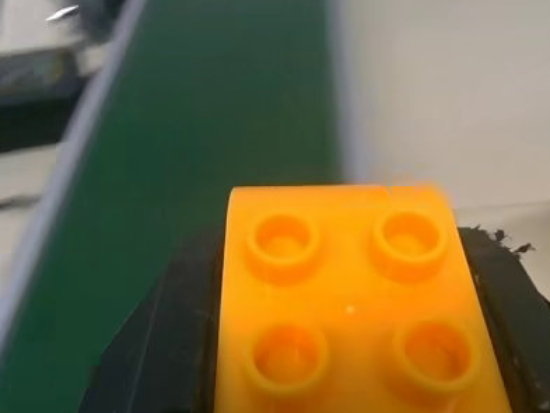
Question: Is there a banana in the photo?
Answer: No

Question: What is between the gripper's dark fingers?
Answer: An orange toy block

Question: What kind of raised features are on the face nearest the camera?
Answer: Round hollow studs

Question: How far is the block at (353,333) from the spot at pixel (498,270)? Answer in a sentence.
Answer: In the real scene, the block at (353,333) and the spot at pixel (498,270) are separated by 0.023 m, point to point.

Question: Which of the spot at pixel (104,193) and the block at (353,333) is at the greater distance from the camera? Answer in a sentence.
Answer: Measured from the camera, the farther of the spot at pixel (104,193) and the block at (353,333) is the spot at pixel (104,193).

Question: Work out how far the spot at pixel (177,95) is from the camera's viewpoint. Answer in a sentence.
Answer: The spot at pixel (177,95) has a depth from the camera of 0.199 m.

